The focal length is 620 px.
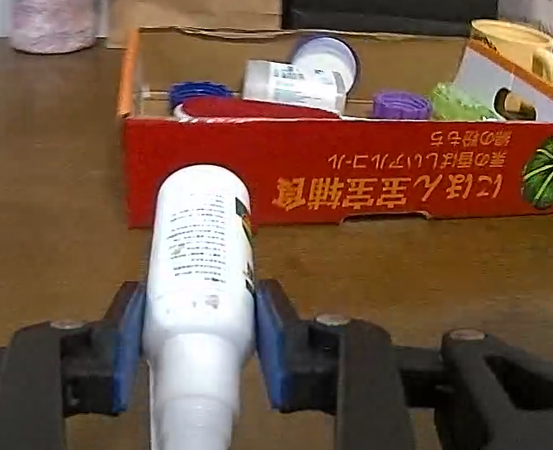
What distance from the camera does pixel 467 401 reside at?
8.5 cm

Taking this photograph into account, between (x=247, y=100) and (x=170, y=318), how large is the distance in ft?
1.18

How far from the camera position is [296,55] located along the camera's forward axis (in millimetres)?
539

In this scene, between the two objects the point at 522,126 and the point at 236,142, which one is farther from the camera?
the point at 522,126

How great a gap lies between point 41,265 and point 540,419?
0.957 ft

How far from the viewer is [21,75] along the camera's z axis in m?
0.59

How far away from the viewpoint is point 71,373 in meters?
0.10

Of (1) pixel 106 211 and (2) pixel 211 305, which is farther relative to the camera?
(1) pixel 106 211

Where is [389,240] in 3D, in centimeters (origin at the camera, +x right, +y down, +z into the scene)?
(6.9, 1.0, 37.0)

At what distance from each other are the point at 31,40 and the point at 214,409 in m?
0.64

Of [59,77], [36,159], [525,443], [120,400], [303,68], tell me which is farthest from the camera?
[59,77]

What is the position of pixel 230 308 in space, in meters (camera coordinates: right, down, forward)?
(-0.010, 0.019, 0.136)

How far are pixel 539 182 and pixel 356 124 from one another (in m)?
0.15

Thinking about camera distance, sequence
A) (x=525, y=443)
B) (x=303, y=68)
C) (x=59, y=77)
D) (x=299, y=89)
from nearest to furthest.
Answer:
(x=525, y=443), (x=299, y=89), (x=303, y=68), (x=59, y=77)

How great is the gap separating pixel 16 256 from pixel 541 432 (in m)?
0.31

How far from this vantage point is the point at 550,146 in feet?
1.25

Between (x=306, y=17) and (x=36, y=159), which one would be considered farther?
(x=306, y=17)

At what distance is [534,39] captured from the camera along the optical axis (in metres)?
0.62

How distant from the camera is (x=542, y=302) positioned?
0.32 m

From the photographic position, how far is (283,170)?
35.2 centimetres

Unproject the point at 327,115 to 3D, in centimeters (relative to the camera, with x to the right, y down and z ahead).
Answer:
(3.9, -8.3, 46.5)

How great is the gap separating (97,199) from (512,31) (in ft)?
1.64

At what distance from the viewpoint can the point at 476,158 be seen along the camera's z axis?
1.228ft
